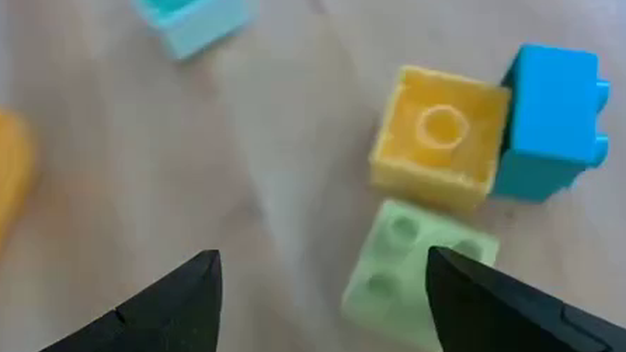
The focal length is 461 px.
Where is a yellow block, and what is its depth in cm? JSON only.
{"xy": [437, 136], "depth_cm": 12.7}
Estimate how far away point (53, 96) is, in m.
0.171
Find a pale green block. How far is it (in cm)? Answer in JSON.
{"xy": [418, 272], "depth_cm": 11.6}
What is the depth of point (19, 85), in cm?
17.5
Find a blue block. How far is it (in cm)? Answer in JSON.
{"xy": [553, 121], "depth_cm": 11.4}
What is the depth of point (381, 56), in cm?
16.1
